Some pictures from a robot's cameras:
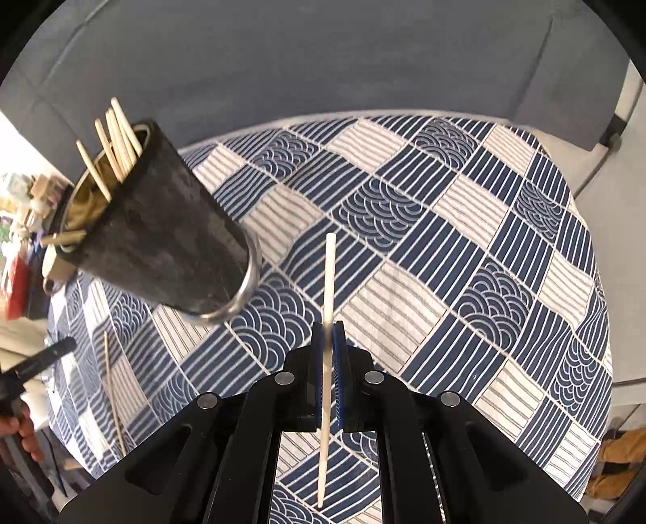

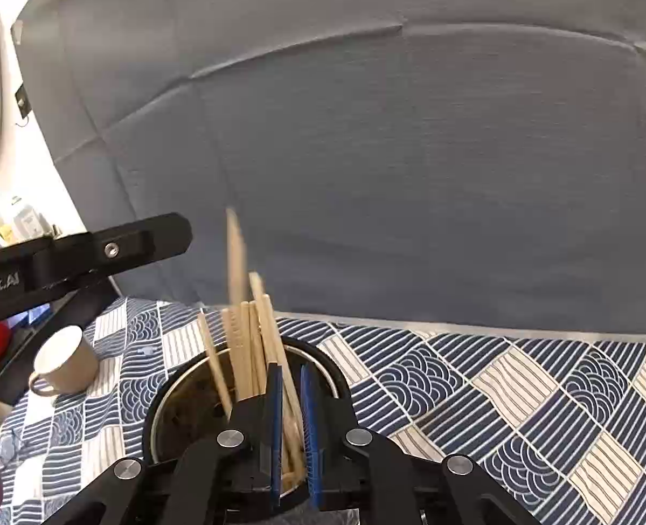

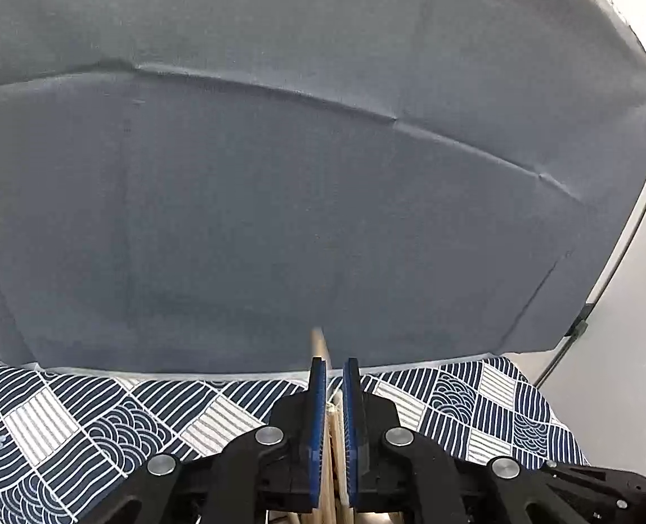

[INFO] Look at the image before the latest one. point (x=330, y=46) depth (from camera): 23.0 centimetres.
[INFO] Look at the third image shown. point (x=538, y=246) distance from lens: 41.6 centimetres.
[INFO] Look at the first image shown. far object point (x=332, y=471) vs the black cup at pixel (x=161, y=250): Point (x=332, y=471).
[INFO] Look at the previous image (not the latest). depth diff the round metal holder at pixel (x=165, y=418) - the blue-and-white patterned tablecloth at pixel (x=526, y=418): -10.1 centimetres.
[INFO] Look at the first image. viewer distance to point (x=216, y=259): 17.5 centimetres.
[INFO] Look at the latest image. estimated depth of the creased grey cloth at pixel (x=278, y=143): 25.3 centimetres.
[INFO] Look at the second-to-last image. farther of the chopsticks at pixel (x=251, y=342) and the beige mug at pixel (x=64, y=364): The beige mug.
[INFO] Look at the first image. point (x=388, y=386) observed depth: 7.2 centimetres.
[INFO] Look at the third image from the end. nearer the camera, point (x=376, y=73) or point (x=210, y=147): Point (x=376, y=73).
